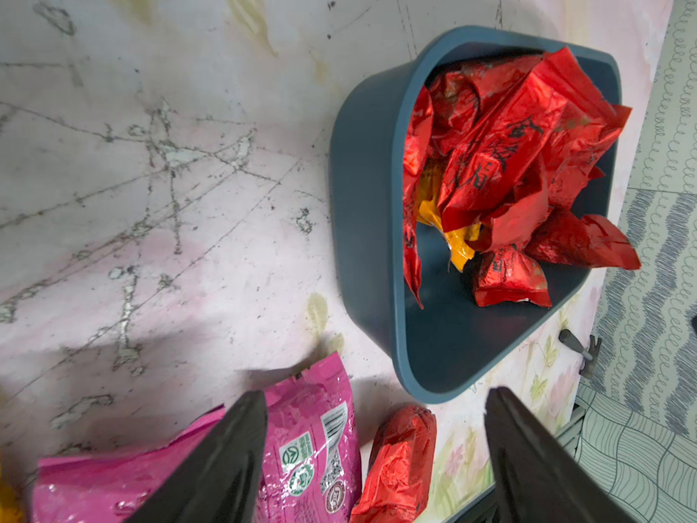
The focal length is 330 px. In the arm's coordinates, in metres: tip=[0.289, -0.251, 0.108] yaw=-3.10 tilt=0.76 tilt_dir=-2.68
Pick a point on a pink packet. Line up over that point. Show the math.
Pink packet: at (312, 475)
Going straight down, the gripper lands at: (255, 303)
Error right in the picture ≈ 0.014 m
Error up in the picture ≈ -0.084 m
Picture right, in the arm's axes = (cos(yaw), sin(yaw)) = (cos(-3.10), sin(-3.10)) = (-0.999, -0.042)
Picture up, in the arm's axes = (-sin(yaw), cos(yaw)) = (0.042, -0.999)
Move = error right * picture right + error up * picture up = 0.014 * (-0.999, -0.042) + (-0.084) * (0.042, -0.999) = (-0.018, 0.083) m
Target = tip + move = (0.289, -0.251) + (-0.018, 0.083) = (0.271, -0.168) m
Length of the move = sqrt((-0.018)^2 + 0.083^2) = 0.085 m
Already lined up (within 0.02 m)? 0.085 >= 0.02, so no
